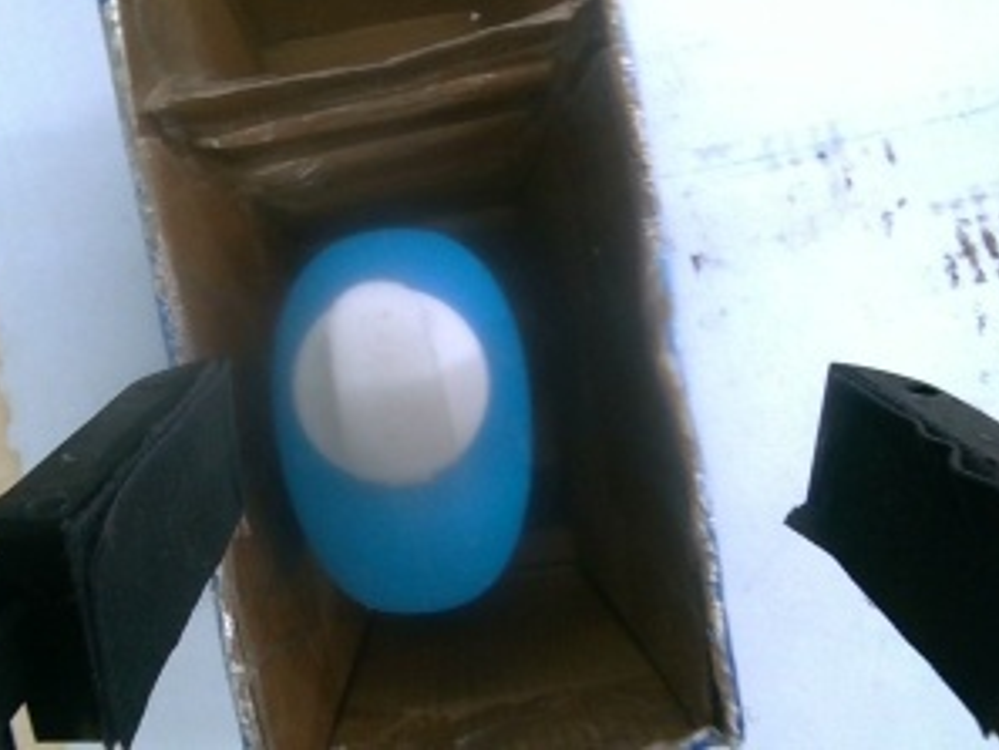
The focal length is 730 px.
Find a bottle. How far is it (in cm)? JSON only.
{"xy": [401, 432], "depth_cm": 13.7}
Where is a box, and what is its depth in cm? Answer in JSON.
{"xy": [630, 361], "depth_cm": 17.1}
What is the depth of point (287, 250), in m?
0.256
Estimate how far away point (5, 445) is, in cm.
32.0
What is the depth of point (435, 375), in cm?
13.7
